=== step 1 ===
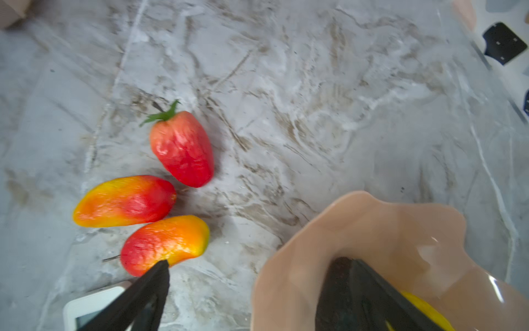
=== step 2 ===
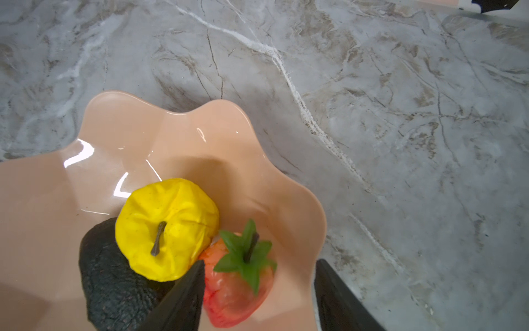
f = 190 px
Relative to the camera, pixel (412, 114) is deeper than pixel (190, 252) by 10 cm.
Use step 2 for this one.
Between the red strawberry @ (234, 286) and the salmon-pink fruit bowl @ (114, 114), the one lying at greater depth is the salmon-pink fruit bowl.
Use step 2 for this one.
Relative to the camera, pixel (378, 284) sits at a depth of 18 cm.
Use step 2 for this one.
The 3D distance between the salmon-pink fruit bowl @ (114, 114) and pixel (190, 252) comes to 11 cm.
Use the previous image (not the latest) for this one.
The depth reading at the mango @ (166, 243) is 16 cm.
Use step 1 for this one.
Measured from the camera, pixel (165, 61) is 23 cm away.
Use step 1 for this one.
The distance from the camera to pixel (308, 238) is 17 cm.
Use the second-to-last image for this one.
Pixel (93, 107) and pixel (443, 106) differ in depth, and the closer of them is pixel (93, 107).
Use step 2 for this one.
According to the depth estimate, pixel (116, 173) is 16 cm from the camera.
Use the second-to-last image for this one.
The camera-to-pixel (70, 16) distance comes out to 23 cm.
